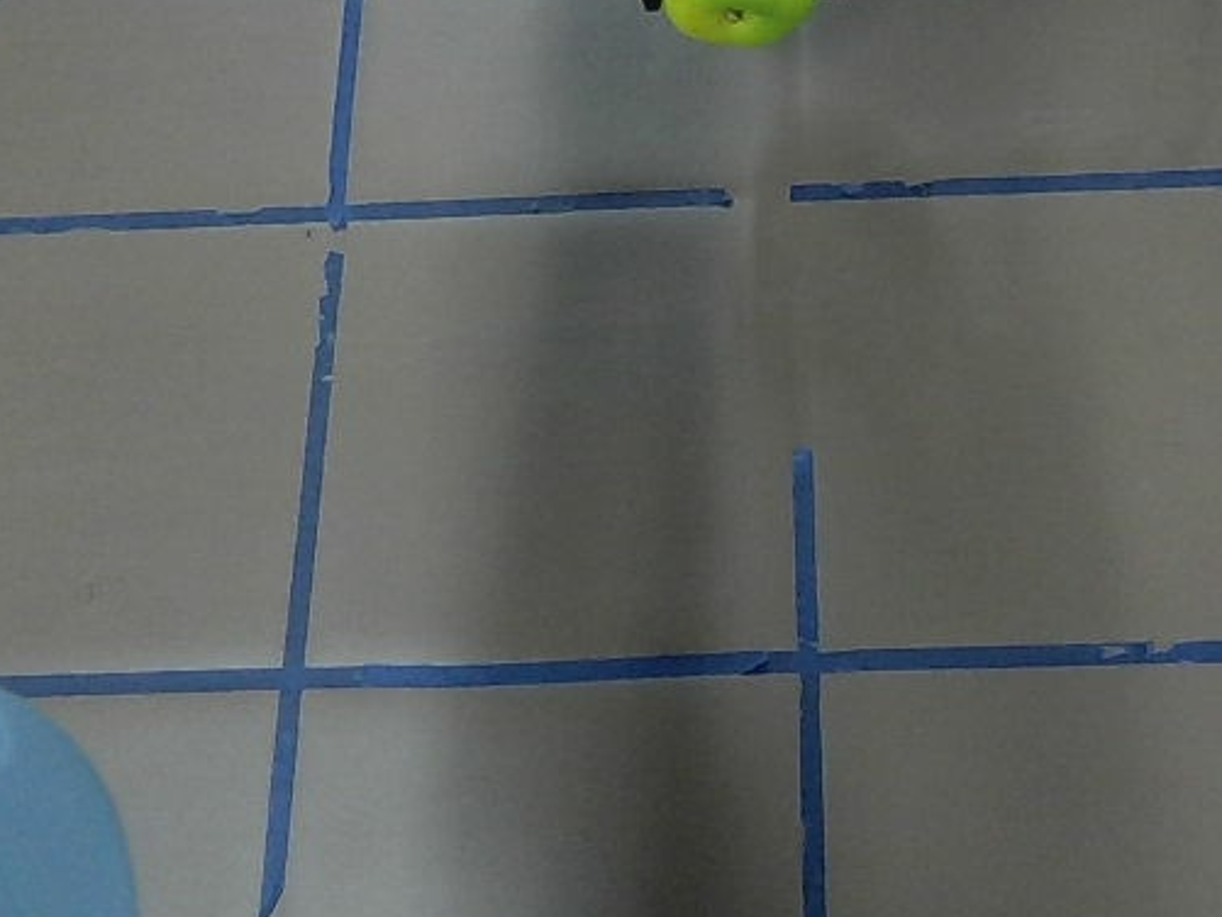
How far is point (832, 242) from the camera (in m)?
0.869
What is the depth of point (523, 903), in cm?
74.7
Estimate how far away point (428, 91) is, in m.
0.920
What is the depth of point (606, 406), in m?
0.840
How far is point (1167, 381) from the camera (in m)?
0.831
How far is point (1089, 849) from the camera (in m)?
0.745
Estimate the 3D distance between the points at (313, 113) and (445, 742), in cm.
34.3
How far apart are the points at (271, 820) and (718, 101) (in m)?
0.412
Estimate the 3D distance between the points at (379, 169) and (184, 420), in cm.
16.2
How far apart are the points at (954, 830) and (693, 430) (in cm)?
22.0
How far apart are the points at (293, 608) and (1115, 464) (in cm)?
39.7
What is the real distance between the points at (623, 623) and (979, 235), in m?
0.262
